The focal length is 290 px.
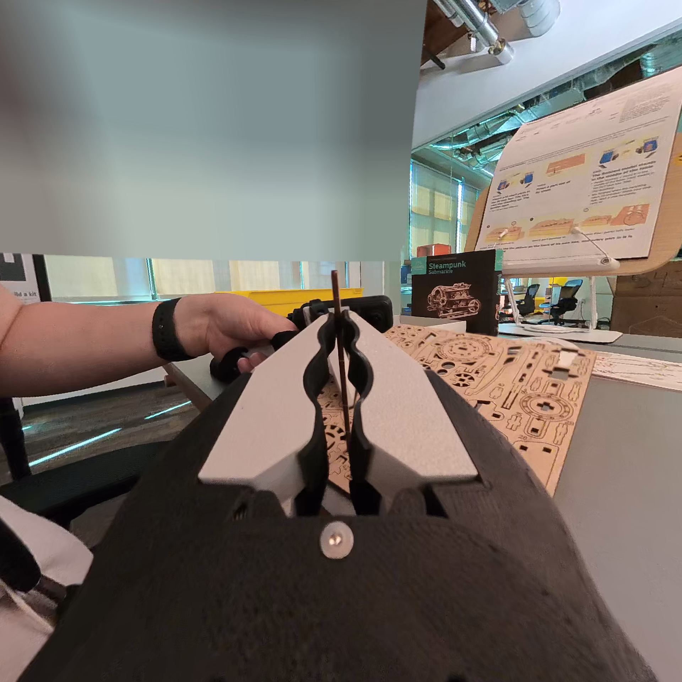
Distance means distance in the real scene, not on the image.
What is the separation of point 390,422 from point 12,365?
1.264ft

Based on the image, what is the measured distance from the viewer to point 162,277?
2.542 meters

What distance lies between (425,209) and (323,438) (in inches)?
215.47

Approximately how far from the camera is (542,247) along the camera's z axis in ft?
1.830

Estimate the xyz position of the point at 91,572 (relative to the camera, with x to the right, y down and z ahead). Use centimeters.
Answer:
(-4.3, 4.0, 5.0)

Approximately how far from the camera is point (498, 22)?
2470 mm

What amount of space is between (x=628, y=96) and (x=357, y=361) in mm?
825

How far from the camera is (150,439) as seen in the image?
1651 millimetres

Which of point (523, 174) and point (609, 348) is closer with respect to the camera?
point (609, 348)

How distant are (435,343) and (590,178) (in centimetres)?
53.3

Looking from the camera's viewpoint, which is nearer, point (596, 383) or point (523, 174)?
point (596, 383)

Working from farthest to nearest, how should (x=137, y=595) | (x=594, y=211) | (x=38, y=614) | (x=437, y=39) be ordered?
(x=437, y=39)
(x=594, y=211)
(x=38, y=614)
(x=137, y=595)

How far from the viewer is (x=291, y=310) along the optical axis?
1.854 feet

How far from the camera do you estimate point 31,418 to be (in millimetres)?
1960

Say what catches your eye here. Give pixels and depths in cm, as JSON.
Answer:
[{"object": "grey table", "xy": [627, 480], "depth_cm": 15.6}, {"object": "stand", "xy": [664, 242], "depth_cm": 43.8}, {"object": "yellow bin", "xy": [287, 295], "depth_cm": 55.9}, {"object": "laser-cut wooden parts sheet", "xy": [498, 387], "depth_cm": 20.4}, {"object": "kit box", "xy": [457, 291], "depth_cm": 60.7}]

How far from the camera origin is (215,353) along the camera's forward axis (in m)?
0.308

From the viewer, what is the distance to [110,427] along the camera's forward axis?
1816 millimetres

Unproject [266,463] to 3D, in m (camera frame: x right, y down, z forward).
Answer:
(-0.017, 0.029, 0.067)
